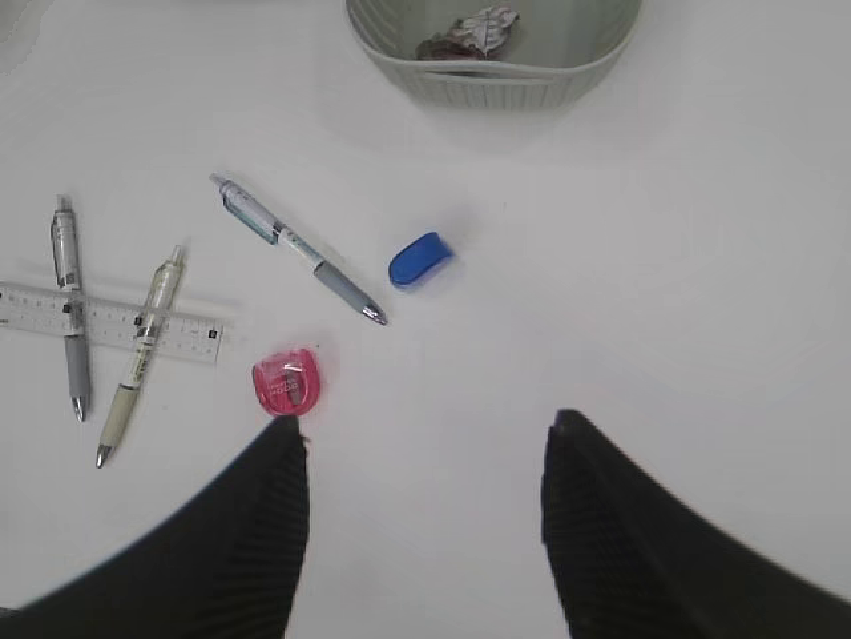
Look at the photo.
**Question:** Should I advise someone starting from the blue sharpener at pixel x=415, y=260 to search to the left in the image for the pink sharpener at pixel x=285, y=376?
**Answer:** yes

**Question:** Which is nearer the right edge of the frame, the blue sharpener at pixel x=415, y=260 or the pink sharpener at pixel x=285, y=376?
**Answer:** the blue sharpener

